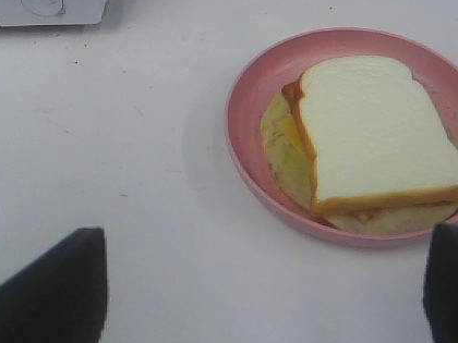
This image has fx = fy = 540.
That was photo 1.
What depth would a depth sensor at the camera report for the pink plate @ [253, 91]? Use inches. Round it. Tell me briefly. About 18 in.
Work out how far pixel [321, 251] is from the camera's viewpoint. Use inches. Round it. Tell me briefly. The depth is 15 in.
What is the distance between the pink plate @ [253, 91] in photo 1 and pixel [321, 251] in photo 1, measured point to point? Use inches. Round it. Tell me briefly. About 6 in apart.
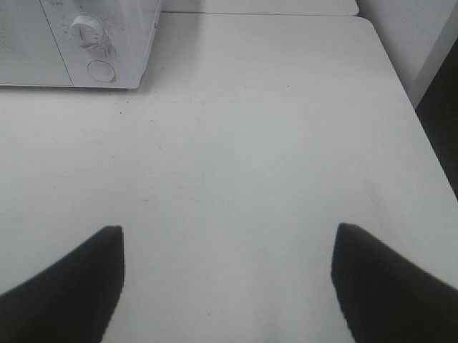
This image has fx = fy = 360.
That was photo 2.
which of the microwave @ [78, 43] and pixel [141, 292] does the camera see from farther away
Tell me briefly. That would be the microwave @ [78, 43].
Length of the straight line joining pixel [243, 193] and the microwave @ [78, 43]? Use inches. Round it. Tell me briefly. Around 11 in.
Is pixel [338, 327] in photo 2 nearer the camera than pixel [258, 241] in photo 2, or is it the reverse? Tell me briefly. Pixel [338, 327] in photo 2 sits closer.
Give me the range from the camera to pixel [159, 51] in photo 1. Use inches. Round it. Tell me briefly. I'd estimate 20 in.
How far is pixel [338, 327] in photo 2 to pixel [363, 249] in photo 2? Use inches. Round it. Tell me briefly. I get 10 in.
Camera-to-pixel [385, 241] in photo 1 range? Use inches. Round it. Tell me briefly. I'd estimate 14 in.
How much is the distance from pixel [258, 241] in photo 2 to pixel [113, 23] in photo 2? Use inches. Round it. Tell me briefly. About 12 in, straight-line.
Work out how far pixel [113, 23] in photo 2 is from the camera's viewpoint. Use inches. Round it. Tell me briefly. That's 17 in.
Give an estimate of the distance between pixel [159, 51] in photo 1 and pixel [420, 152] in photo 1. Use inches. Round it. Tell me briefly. Somewhere around 10 in.
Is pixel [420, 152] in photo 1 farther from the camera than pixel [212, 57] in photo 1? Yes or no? no
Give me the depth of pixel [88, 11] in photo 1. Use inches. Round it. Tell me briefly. I'd say 20 in.
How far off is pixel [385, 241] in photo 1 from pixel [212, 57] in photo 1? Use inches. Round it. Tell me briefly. Close to 9 in.
